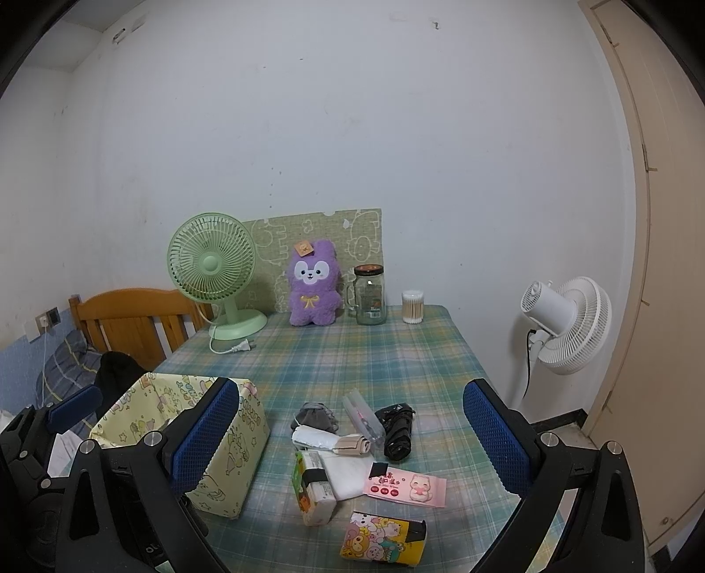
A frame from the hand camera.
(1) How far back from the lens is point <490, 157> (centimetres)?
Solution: ~62.1 centimetres
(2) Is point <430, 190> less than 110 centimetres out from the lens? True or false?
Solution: True
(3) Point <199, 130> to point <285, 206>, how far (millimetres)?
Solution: ~402 millimetres
